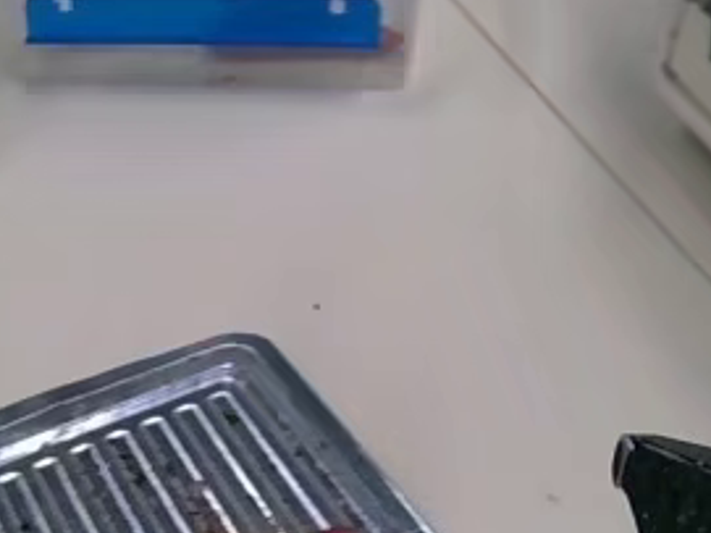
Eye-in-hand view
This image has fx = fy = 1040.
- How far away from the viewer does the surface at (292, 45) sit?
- Maybe 0.461 m.
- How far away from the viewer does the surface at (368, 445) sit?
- Maybe 0.338 m.
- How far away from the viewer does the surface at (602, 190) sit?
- Maybe 0.447 m.
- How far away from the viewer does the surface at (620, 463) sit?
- Maybe 0.108 m.
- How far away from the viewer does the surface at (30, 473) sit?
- Maybe 0.310 m.
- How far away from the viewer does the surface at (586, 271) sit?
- Maybe 0.408 m.
